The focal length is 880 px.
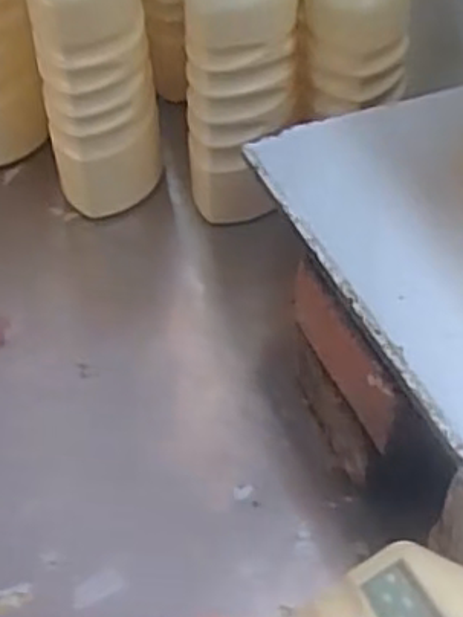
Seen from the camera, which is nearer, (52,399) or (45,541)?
(45,541)

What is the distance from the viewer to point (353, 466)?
0.501 metres

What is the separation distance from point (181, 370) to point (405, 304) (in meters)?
0.177

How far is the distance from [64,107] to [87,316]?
0.136 m

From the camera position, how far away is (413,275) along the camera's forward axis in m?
0.464

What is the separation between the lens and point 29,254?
2.115ft

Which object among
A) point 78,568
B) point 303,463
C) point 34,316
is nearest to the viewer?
point 78,568

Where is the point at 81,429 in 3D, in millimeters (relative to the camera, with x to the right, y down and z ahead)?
(-91, 74, 539)

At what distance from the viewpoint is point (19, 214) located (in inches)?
26.50

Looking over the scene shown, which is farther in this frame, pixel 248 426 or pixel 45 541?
pixel 248 426

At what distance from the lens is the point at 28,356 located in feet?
1.904

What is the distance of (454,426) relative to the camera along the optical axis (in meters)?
0.393

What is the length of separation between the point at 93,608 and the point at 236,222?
304 mm

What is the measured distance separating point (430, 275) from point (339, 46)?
0.172m

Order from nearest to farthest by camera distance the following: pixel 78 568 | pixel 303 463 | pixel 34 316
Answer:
pixel 78 568 → pixel 303 463 → pixel 34 316

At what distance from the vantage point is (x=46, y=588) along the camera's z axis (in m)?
0.467

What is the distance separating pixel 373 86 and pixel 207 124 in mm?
112

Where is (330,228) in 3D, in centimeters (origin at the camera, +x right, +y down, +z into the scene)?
(5.4, -4.3, 48.4)

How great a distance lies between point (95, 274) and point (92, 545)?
0.219 m

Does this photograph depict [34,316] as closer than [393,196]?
No

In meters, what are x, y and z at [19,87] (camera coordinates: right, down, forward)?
(-0.149, -0.154, 0.648)

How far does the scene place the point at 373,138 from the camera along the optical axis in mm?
545

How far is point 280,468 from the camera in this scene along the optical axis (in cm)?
52.3
